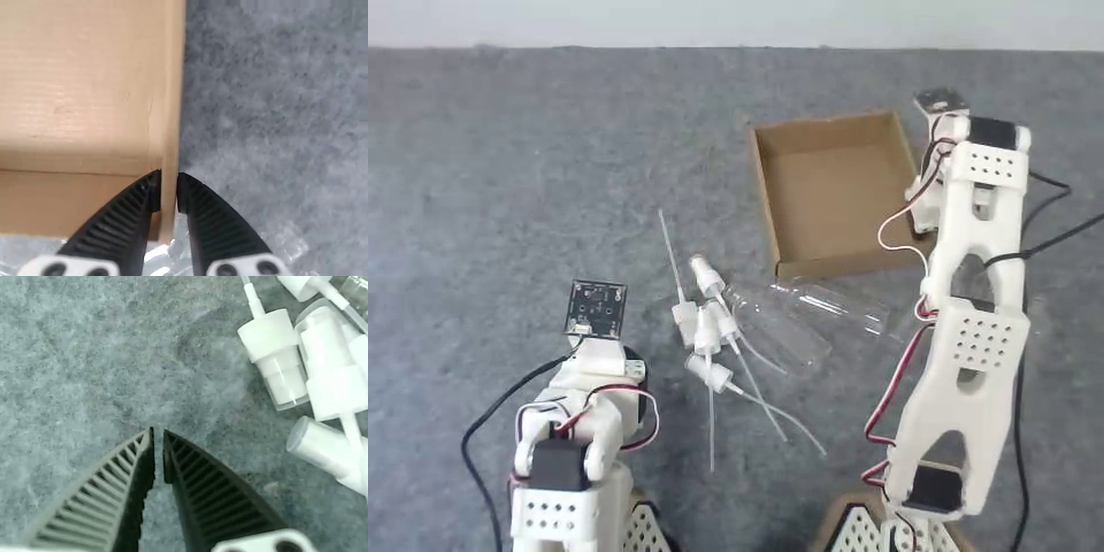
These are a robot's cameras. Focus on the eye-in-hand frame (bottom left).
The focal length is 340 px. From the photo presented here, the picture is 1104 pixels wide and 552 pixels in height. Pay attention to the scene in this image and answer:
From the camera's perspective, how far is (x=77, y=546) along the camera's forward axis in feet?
0.26

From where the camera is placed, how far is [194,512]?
0.299ft

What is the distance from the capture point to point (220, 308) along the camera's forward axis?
15.3cm

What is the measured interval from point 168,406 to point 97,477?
0.171 feet

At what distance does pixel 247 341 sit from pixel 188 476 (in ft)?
0.22

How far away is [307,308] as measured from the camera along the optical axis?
14.7 cm

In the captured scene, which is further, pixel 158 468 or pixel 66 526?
pixel 158 468

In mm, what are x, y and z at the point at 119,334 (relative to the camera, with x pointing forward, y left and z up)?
(153, 29, 36)

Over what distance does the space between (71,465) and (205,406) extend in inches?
2.44

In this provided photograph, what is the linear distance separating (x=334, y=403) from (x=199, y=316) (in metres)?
0.07

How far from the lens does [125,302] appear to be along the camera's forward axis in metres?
0.16

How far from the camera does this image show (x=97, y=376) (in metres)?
0.15

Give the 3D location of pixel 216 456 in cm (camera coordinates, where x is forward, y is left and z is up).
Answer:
(14.3, -1.4, -1.8)

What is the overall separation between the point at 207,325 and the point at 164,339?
2.1 cm

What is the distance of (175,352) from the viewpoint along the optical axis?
15.1 centimetres

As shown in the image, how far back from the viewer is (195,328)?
0.15 m

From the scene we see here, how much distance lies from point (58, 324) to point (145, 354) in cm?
4.3

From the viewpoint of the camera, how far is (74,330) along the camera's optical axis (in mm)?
155

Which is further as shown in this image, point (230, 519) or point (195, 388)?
point (195, 388)

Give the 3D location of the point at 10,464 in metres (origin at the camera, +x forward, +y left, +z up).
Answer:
(0.146, 0.073, -0.021)
